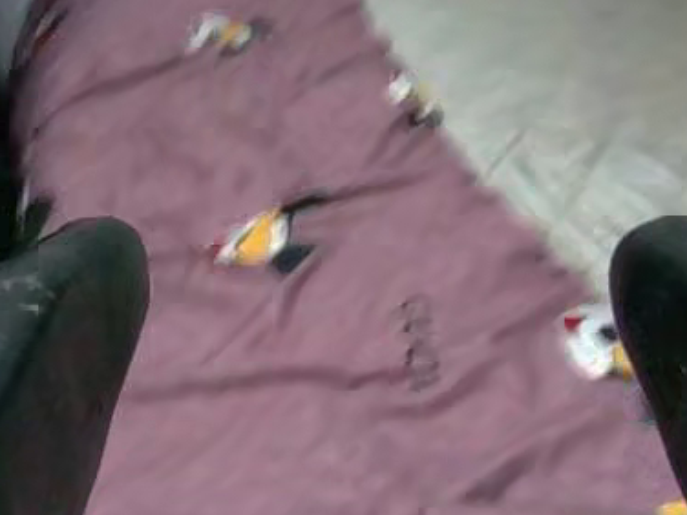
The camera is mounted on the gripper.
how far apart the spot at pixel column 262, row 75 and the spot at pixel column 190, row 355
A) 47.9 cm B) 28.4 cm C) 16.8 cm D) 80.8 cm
A)
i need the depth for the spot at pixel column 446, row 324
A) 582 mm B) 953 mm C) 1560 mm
A)
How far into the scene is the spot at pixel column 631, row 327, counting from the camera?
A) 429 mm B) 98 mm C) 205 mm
B)
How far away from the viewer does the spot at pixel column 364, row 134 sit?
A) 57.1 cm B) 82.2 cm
B)
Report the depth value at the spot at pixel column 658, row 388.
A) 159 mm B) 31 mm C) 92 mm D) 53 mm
C)
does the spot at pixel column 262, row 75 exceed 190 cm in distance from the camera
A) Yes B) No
B)
